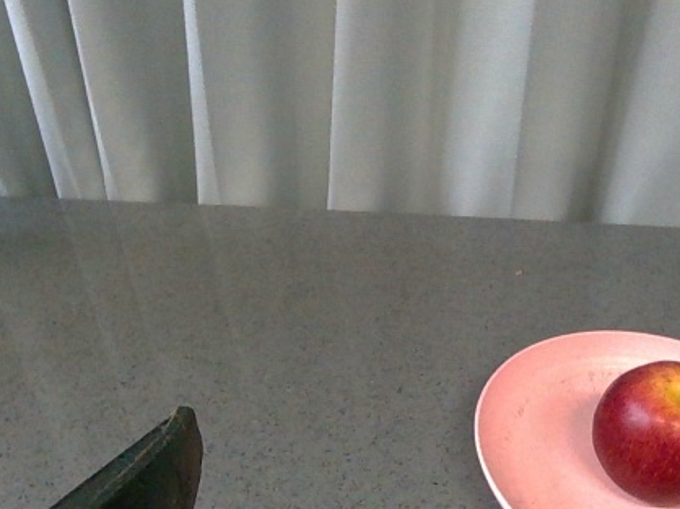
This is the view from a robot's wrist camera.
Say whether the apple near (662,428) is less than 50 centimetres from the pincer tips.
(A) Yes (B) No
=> A
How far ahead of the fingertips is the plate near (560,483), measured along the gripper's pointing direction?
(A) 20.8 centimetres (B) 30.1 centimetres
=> A
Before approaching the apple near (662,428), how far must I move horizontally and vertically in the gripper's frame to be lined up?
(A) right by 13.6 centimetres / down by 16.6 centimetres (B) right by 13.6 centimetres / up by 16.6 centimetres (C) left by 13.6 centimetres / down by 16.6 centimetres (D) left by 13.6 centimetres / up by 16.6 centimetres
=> A
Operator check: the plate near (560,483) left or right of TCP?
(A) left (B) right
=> B
